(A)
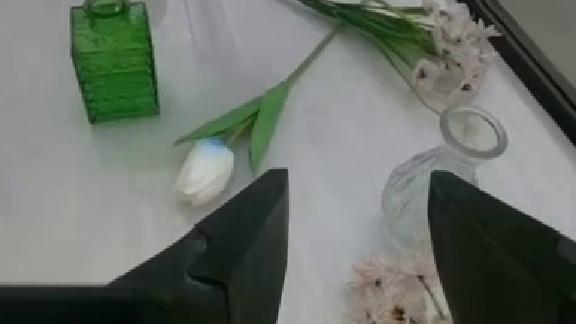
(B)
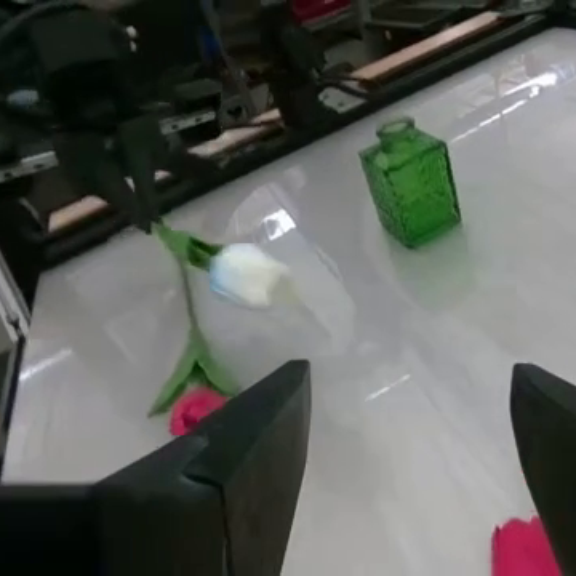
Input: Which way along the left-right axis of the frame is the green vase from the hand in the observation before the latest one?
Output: left
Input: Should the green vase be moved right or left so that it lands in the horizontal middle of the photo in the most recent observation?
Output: left
